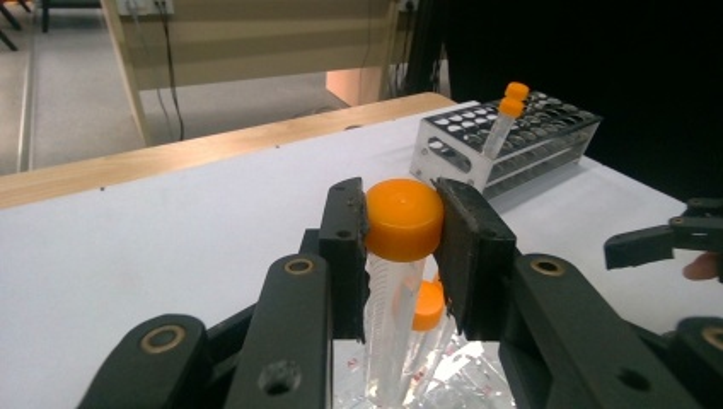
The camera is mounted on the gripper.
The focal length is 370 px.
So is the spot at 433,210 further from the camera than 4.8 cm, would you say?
yep
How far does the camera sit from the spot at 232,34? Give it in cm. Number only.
144.8
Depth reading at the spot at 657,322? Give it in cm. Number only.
31.5
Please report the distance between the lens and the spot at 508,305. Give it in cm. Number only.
7.7
